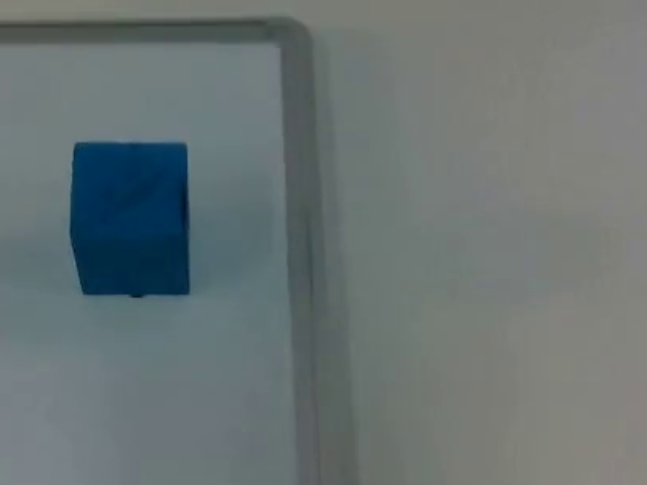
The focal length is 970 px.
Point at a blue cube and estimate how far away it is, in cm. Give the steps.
Pixel: (135, 218)
Edges: (129, 143), (129, 296)
Size in pixels = 296 − 143 = 153 px
Actual size ≈ 6.8 cm
Distance from the camera = focal length × actual size / size in pixels = 970 × 6.8 / 153 = 43.1 cm
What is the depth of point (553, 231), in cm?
45.1
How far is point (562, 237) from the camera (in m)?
0.449
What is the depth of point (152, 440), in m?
0.406
